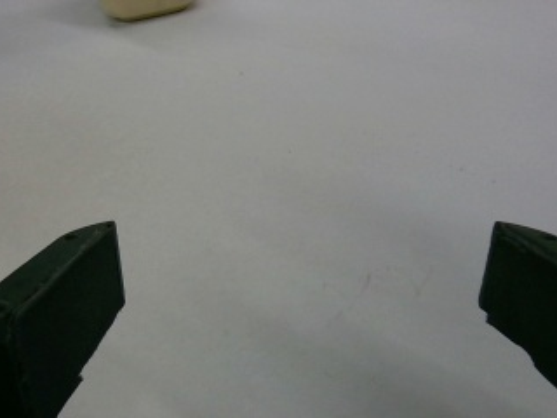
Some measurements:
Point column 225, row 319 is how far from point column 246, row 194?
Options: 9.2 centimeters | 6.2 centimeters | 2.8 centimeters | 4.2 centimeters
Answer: 6.2 centimeters
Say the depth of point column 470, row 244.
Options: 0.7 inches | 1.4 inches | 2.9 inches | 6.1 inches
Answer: 6.1 inches
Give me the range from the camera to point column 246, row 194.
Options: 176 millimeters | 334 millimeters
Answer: 176 millimeters
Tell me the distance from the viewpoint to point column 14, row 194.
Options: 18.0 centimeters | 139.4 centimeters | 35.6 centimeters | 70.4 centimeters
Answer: 18.0 centimeters
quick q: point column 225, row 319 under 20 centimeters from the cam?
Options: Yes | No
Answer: Yes
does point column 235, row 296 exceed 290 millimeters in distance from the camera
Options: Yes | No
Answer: No
